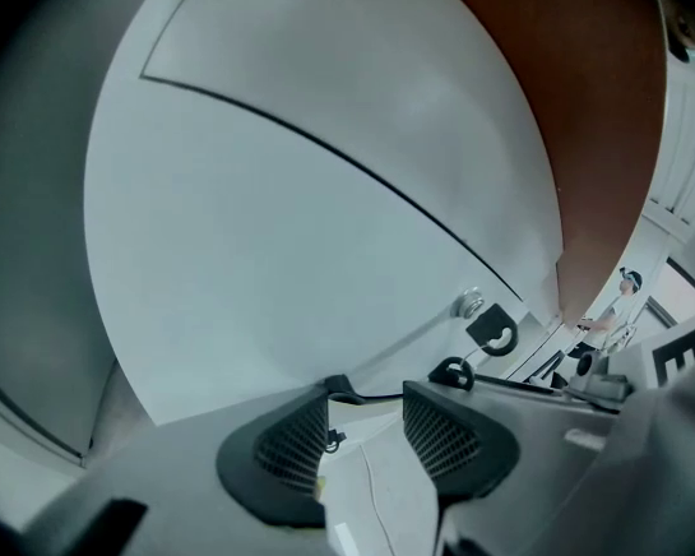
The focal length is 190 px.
The camera sees the surface at (355, 226) at a depth of 7.5cm.
Looking through the camera, the surface at (225, 297) is about 7.4cm away.
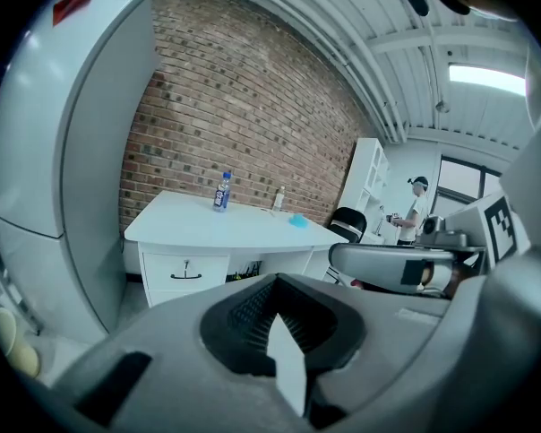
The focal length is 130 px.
The camera sees the surface at (221, 188) at a depth of 65.3cm.
Looking through the camera, the surface at (316, 136) is about 118.9cm away.
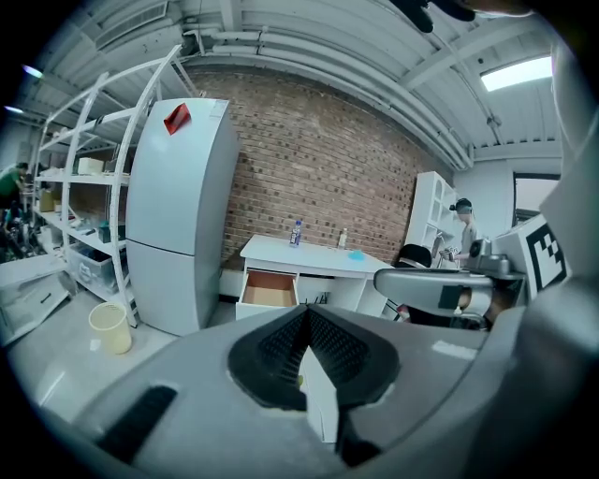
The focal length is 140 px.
The camera sees the surface at (405, 190) at a depth of 160.5cm.
Looking through the camera, the surface at (242, 152) is about 109.6cm away.
